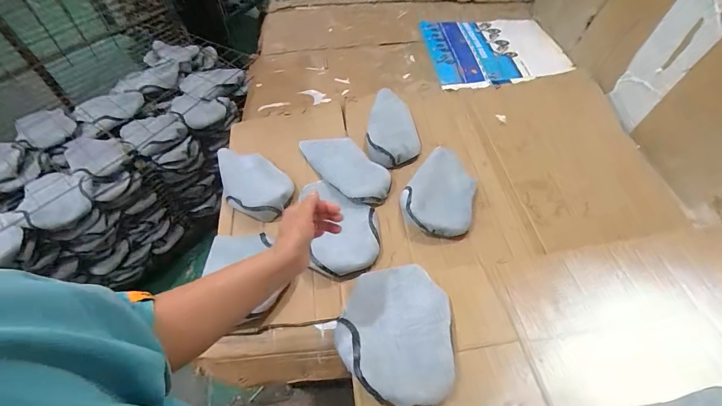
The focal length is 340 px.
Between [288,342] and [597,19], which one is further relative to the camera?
[597,19]

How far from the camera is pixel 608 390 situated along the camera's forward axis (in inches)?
20.52

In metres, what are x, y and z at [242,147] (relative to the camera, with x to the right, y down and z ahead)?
(-0.430, -0.202, 1.232)

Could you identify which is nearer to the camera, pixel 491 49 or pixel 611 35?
pixel 611 35

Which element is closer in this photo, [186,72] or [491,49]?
[491,49]

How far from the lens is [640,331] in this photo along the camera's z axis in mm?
578

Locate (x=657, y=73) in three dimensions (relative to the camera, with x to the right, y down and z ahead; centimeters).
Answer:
(78.7, -34.3, 90.1)

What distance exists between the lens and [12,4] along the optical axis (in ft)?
3.829

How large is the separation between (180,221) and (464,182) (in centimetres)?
118.8

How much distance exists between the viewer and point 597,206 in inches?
37.34

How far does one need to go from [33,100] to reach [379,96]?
4.687 ft

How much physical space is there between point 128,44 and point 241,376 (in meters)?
1.769

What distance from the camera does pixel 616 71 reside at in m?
1.177

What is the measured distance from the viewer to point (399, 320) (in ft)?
1.934

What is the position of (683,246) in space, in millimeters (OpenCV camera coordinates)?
(614, 82, 646)

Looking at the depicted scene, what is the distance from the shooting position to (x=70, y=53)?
1373mm

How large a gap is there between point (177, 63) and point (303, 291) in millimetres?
1308

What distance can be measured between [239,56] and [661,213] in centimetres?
157.8

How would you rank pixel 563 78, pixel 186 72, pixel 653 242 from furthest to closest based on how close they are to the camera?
pixel 186 72
pixel 563 78
pixel 653 242

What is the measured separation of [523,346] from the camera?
0.572 m

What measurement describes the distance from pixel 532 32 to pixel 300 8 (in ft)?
3.298

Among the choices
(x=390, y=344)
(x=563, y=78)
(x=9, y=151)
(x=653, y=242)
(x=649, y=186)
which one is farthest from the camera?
(x=9, y=151)

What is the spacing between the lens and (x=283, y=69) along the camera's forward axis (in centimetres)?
129.1
